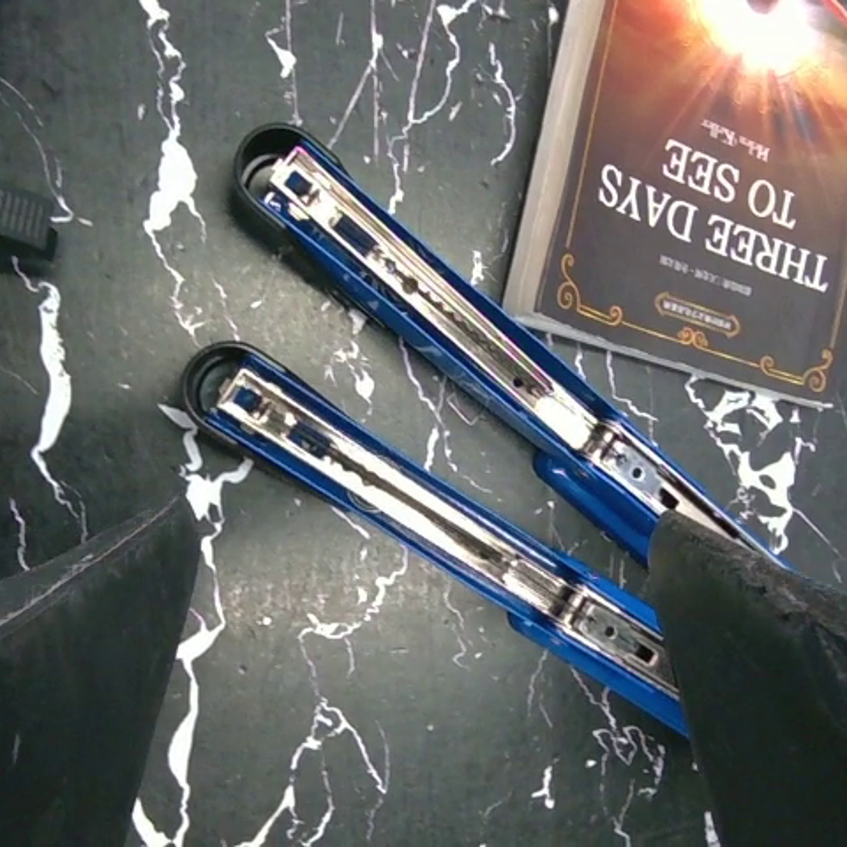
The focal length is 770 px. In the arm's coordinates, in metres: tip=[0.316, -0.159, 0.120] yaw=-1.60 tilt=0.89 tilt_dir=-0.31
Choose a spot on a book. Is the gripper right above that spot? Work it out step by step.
Book: at (720, 97)
Where the gripper would land: (333, 482)
Error right in the image ≈ 0.143 m
Error up in the image ≈ 0.133 m
Image right, in the arm's axes = (cos(yaw), sin(yaw)) = (cos(-1.60), sin(-1.60)) = (-0.029, -1.000)
Image up, in the arm's axes = (-sin(yaw), cos(yaw)) = (1.000, -0.029)
Move = error right × image right + error up × image up = 0.143 × (-0.029, -1.000) + 0.133 × (1.000, -0.029) = (0.129, -0.147) m
Target = tip + move = (0.316, -0.159) + (0.129, -0.147) = (0.445, -0.306) m
Length of the move = √(0.129² + (-0.147)²) = 0.196 m
Lined up (within 0.02 m)? 0.196 ≥ 0.02, so no
